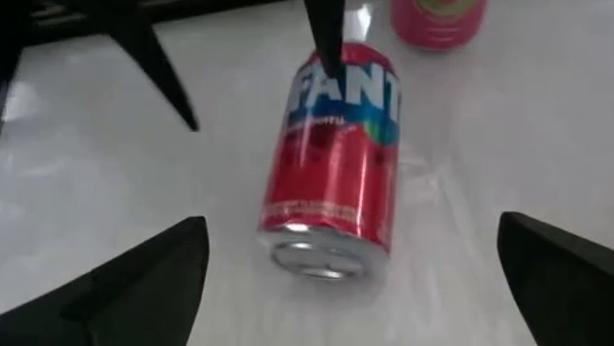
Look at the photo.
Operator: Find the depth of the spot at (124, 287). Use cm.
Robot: 7.0 centimetres.
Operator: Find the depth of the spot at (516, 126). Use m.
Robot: 0.268 metres.
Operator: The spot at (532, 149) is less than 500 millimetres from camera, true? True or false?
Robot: True.
